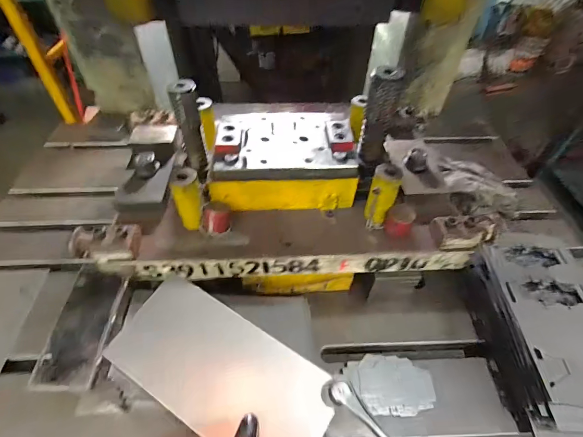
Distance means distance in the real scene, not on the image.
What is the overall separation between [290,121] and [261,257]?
248mm

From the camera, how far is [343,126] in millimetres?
557

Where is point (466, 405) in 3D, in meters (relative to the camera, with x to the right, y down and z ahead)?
(0.268, 0.287, 0.512)

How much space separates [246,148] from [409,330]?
419 mm

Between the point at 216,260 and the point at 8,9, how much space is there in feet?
3.157

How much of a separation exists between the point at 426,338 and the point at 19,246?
0.814m

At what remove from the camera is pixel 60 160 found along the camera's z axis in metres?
0.867

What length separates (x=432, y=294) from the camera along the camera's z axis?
0.593 metres

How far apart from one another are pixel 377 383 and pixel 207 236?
339 millimetres

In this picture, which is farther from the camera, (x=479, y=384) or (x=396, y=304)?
(x=396, y=304)

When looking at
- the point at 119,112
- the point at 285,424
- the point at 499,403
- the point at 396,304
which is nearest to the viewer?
the point at 285,424

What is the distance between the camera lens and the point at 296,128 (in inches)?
22.34

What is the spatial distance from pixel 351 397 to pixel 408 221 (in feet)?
0.853

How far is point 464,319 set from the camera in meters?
0.582

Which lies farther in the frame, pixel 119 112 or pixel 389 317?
pixel 119 112

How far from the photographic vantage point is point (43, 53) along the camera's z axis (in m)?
0.973

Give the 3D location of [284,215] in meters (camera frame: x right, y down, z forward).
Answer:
(-0.012, -0.005, 0.536)

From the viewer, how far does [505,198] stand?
0.704 metres

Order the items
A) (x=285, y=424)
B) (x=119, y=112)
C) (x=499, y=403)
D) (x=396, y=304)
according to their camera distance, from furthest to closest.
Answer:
(x=119, y=112) > (x=396, y=304) > (x=499, y=403) > (x=285, y=424)

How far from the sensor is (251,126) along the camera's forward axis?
0.569 metres

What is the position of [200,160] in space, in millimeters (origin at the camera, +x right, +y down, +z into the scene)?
(-156, -100, 558)

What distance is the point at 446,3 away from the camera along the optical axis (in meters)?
0.308
